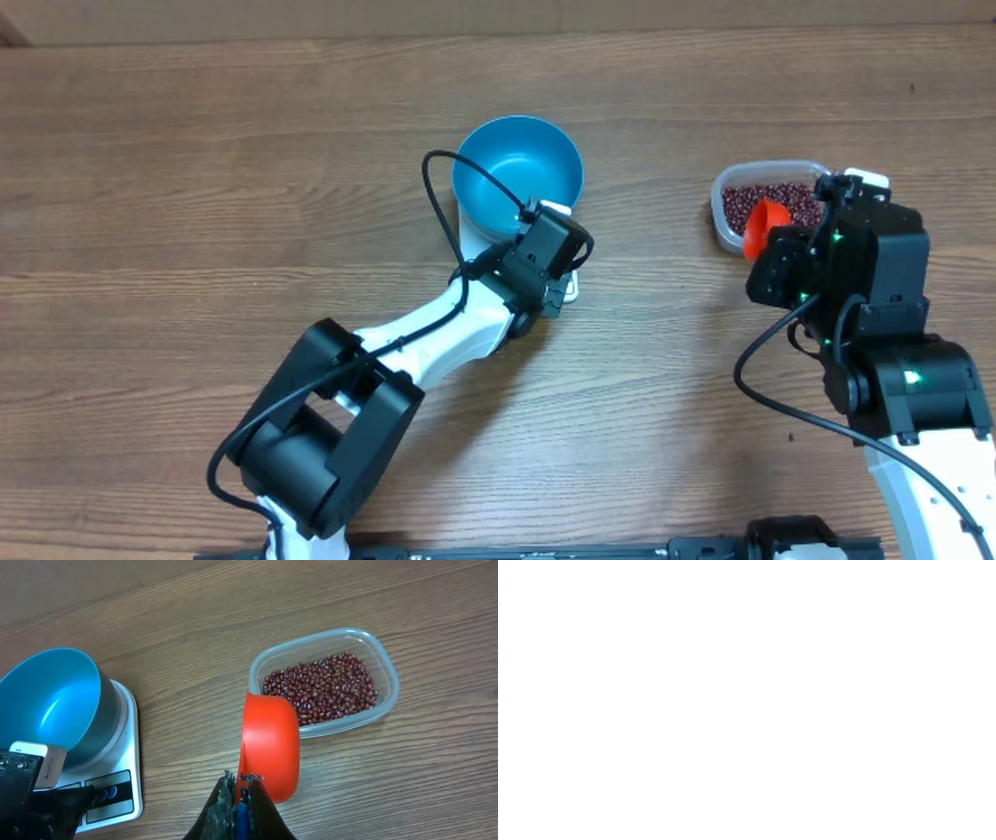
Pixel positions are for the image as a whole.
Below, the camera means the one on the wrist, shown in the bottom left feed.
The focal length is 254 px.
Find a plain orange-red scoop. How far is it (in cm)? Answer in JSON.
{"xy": [269, 747], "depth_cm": 11.4}
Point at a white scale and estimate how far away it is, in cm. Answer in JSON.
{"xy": [131, 738], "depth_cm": 35.4}
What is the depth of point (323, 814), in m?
0.296
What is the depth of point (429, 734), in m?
0.310
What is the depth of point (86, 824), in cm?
32.6
